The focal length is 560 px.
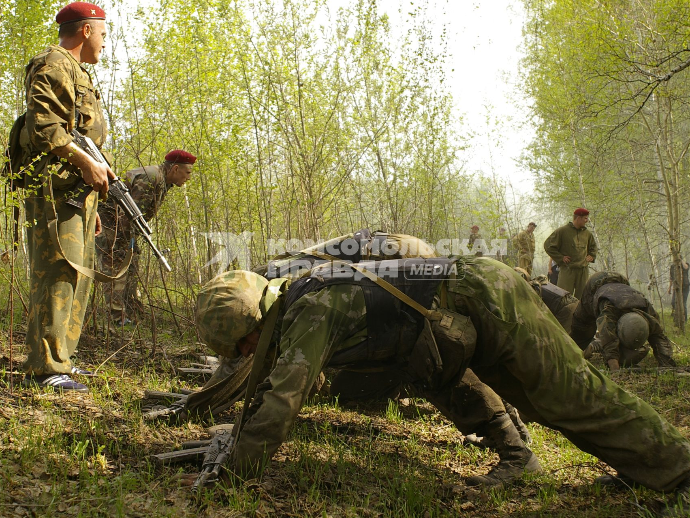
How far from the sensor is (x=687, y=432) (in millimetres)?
3375

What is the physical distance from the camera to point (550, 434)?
3375 mm

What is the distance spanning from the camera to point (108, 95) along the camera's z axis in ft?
17.0

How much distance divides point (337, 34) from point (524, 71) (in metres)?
13.6

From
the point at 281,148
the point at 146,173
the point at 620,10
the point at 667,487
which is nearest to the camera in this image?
the point at 667,487

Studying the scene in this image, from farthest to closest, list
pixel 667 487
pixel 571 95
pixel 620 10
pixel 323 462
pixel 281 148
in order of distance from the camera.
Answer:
1. pixel 571 95
2. pixel 620 10
3. pixel 281 148
4. pixel 323 462
5. pixel 667 487

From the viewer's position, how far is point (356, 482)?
8.36 feet

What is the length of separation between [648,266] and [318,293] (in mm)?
23319

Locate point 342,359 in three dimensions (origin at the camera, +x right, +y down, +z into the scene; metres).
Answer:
(-0.01, 0.45, 2.52)

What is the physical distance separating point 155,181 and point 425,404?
3.12 m

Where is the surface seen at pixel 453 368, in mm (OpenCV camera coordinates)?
(468, 469, 2411)

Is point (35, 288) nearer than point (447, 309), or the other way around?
point (447, 309)

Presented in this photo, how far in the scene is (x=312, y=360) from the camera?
2.23 metres

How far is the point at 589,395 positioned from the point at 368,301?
959 mm

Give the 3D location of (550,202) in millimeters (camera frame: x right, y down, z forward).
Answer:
(8184, -2258, 22347)

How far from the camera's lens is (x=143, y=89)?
250 inches

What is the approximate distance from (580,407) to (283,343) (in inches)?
47.9

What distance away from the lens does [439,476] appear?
2.71 m

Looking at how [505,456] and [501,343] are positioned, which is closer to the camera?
[501,343]

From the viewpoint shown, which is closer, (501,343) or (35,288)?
(501,343)

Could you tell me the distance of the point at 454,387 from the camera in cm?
286

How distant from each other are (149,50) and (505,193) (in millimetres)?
7387

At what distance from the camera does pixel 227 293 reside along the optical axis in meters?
2.45
